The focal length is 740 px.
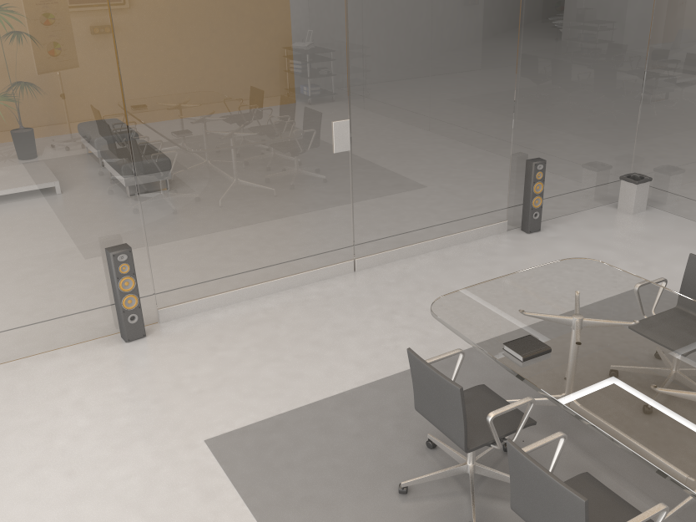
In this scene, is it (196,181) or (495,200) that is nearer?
(196,181)

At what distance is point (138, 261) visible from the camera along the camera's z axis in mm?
5413

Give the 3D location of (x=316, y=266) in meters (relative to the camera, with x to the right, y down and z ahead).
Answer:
(-0.26, 0.04, 6.19)

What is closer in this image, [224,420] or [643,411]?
[643,411]

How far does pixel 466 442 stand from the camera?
3422 mm

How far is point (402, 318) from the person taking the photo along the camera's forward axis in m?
5.59

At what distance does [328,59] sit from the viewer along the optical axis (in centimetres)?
561

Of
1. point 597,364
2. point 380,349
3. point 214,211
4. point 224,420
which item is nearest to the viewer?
point 597,364

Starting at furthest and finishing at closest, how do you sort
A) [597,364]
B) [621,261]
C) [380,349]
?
1. [621,261]
2. [380,349]
3. [597,364]

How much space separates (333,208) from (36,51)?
8.06 feet

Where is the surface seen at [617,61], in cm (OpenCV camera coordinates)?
(261, -193, 715)

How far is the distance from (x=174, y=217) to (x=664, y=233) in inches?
180

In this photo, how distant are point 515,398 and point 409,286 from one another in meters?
1.74

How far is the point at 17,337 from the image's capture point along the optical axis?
203 inches

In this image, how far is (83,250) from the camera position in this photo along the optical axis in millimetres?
5181

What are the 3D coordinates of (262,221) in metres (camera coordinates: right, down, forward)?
(-0.66, -0.30, 5.79)

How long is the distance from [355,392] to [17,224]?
246 cm

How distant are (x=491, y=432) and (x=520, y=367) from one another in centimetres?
35

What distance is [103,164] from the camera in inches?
199

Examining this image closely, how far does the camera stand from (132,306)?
5.30 metres

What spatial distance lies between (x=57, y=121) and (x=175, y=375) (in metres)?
1.81

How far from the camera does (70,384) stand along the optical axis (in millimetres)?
4895

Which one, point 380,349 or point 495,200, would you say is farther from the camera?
point 495,200
